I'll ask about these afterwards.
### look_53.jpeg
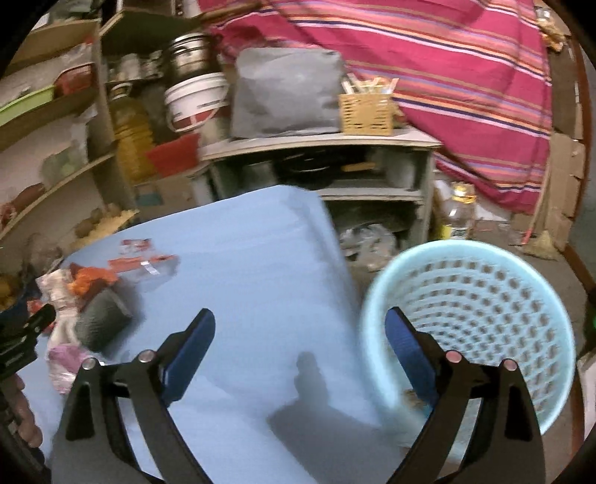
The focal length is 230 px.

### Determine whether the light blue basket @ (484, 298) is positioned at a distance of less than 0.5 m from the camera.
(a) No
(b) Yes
(b)

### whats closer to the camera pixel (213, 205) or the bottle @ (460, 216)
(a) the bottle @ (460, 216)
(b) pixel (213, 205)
(b)

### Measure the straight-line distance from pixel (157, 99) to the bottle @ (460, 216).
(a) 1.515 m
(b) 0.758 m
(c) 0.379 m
(a)

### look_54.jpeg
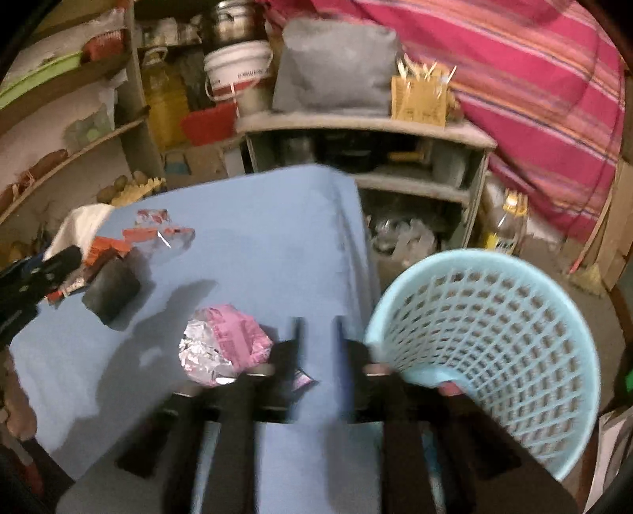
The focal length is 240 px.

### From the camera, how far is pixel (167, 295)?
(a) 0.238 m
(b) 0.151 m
(a)

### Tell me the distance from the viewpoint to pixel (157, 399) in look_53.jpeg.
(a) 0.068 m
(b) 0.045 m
(b)

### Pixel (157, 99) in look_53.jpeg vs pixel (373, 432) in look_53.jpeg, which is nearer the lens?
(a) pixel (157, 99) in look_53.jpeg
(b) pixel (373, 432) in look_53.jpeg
(b)

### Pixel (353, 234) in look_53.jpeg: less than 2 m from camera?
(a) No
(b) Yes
(b)

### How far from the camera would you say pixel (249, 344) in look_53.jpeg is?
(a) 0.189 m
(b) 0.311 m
(a)

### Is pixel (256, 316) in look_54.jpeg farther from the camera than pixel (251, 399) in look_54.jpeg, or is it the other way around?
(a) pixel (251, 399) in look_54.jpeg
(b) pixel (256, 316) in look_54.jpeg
(b)

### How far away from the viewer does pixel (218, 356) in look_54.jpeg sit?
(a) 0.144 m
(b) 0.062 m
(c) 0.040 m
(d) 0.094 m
(a)

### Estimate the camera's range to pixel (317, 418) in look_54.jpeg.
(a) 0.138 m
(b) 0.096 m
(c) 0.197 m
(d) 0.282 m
(a)

